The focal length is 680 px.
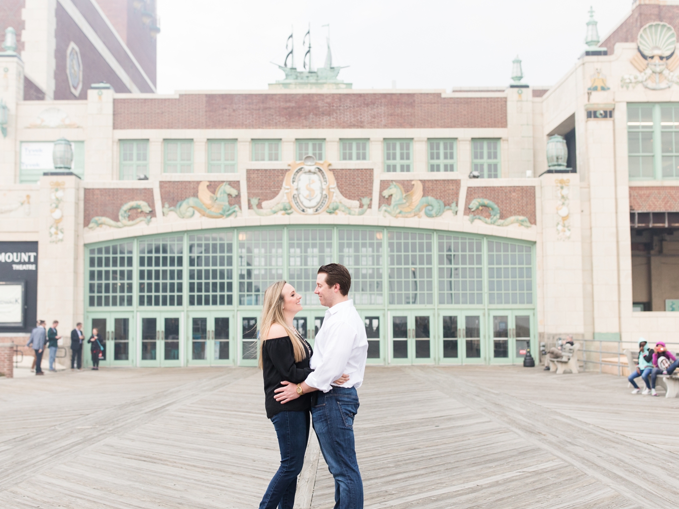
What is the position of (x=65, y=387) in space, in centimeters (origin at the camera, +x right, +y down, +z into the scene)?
(-684, 332, 1684)

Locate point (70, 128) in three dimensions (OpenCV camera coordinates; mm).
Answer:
(-11075, -5165, 27823)

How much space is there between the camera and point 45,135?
90.9 ft

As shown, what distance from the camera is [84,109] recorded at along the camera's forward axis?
27.9m

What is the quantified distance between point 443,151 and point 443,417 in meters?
18.4

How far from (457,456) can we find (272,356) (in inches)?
169

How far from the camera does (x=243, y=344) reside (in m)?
24.5

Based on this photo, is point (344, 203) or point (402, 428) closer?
point (402, 428)

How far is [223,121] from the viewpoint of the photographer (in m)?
27.9

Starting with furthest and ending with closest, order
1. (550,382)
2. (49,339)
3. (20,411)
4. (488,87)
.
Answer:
(488,87) > (49,339) > (550,382) > (20,411)

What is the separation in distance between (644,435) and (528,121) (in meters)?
20.6

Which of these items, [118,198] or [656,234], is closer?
[118,198]

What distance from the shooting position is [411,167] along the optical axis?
28009mm

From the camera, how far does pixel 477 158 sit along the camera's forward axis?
1110 inches

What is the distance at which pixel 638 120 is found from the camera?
81.9 ft

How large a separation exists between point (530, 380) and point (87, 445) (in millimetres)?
12767

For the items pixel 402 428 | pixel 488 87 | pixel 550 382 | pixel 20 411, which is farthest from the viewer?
pixel 488 87

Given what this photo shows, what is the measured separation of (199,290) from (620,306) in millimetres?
14912

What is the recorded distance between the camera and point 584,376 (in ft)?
65.7

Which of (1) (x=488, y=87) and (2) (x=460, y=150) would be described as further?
(1) (x=488, y=87)

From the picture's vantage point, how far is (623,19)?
37.1 meters

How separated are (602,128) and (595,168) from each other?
1456mm

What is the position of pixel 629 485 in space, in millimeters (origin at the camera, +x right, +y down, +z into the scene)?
(2784, 2222, 6633)
